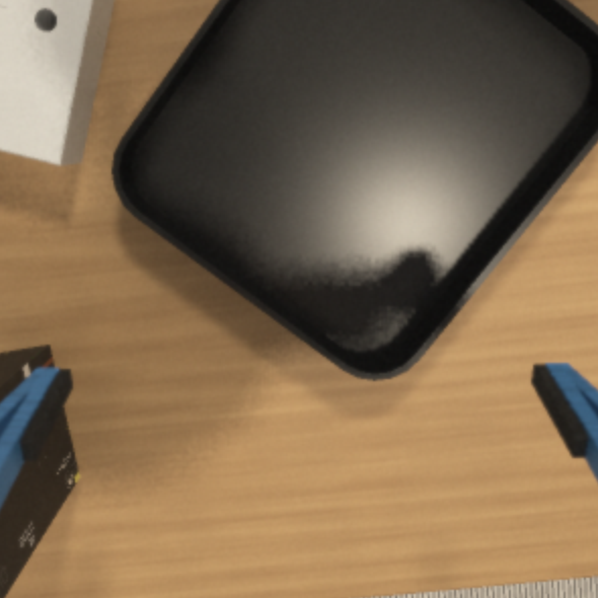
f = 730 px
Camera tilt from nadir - 13 degrees
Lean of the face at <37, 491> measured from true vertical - 0 degrees
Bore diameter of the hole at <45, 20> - 0.2 inches
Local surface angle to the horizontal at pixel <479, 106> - 0 degrees
